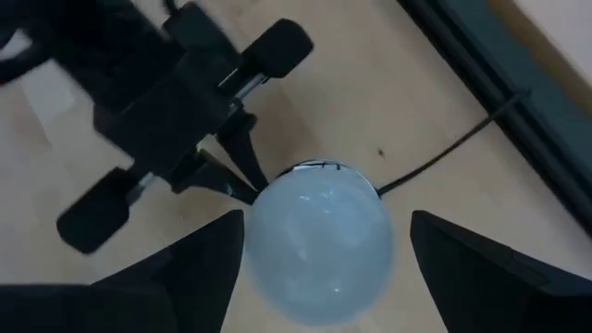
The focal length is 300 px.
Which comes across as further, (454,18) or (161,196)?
(161,196)

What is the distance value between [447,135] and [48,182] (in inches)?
13.90

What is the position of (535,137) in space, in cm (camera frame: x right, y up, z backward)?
(17.6, 2.2, -22.1)

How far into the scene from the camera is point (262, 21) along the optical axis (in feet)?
0.86

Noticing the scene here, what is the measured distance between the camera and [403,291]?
0.23 m

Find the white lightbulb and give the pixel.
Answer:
[318,241]

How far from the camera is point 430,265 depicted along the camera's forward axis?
3.59 inches

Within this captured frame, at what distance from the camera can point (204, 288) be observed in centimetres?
7.3

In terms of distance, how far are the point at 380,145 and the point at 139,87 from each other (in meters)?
0.18

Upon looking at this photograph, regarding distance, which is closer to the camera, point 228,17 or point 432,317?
point 432,317

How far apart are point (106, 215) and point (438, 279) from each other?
0.17 meters

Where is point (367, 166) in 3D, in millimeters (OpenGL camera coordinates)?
(56, 0, -241)

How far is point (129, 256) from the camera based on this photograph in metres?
0.26

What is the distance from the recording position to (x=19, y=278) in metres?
0.27

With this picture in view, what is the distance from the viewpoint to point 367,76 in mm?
248

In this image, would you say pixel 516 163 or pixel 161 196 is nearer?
pixel 516 163

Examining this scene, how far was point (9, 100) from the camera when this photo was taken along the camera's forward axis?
0.942 feet

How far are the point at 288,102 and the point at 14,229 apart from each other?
27.8 centimetres
